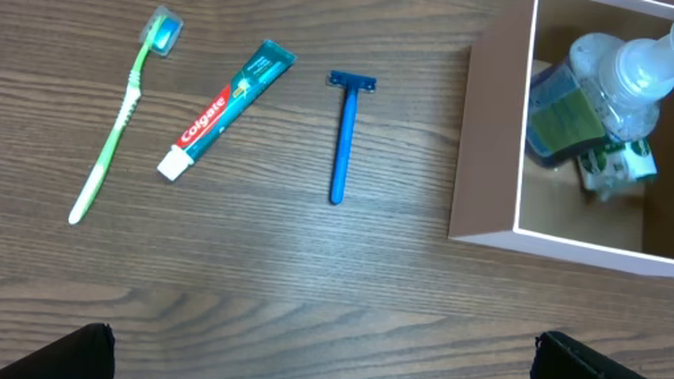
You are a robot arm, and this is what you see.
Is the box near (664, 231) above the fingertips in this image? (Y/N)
Y.
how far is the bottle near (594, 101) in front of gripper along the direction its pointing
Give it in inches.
9
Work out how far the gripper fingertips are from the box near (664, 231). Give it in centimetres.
40
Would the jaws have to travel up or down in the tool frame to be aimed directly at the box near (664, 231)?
down
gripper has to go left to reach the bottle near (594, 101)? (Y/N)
N.
